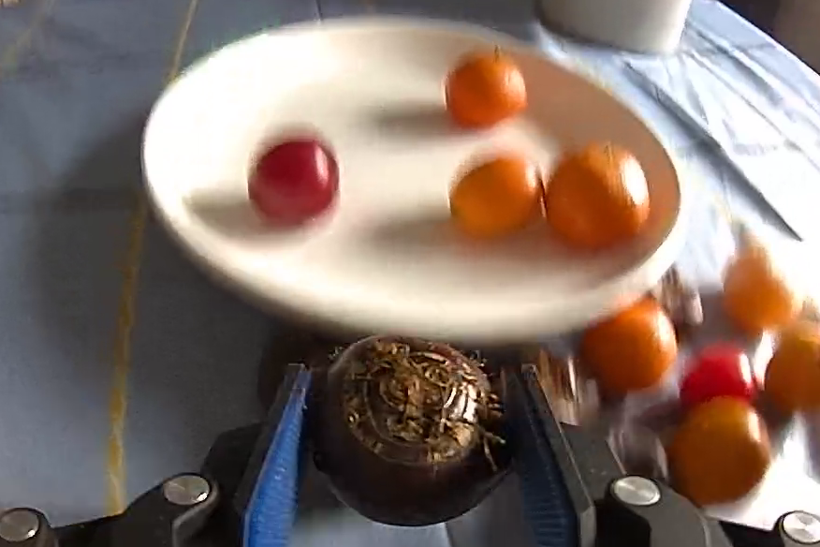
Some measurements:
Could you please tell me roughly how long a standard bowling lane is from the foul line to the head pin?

About 18.3 metres (60 feet)

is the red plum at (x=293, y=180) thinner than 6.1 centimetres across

yes

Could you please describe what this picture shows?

A gripper is around a dark, round object with a rough brown top, in front of a white plate holding orange fruits and a round red object on a blue cloth.

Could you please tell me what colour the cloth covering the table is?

Light blue

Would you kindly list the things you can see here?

A plate, orange fruits, round red objects, a dark round object, a gripper, a cloth

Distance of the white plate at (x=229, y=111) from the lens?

29.1 centimetres

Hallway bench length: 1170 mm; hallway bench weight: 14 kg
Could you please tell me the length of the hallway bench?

The hallway bench is 1170 mm long.

